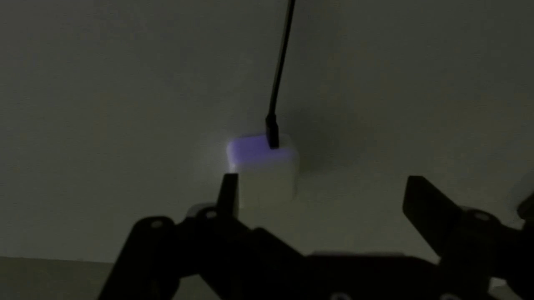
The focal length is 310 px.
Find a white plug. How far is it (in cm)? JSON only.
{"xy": [265, 166], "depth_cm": 19.4}
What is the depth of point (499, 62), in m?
0.211
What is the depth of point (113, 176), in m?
0.211
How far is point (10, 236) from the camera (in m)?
0.229
